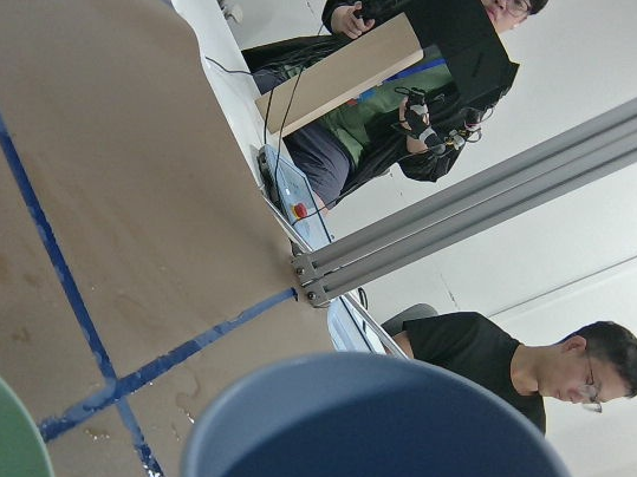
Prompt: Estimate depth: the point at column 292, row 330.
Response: Approximately 574 mm.

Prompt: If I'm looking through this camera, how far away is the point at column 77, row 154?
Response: Approximately 361 mm.

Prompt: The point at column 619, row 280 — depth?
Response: Approximately 2387 mm.

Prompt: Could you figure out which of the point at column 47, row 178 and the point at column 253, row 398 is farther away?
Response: The point at column 47, row 178.

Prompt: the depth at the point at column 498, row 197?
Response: Approximately 597 mm.

